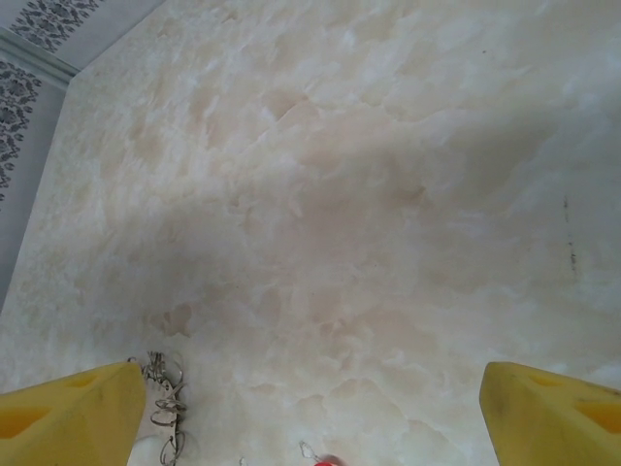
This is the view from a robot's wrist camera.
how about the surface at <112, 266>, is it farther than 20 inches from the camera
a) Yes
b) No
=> b) No
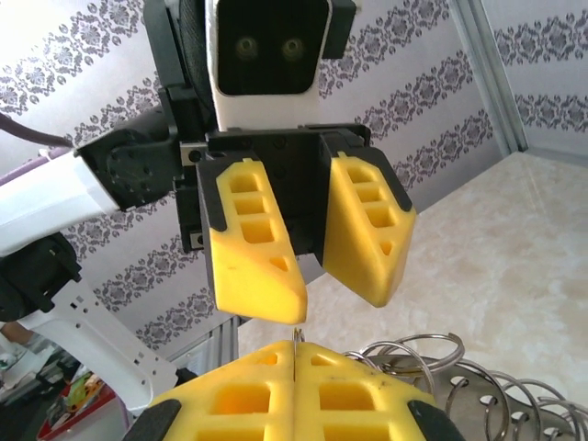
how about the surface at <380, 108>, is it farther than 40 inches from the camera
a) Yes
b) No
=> b) No
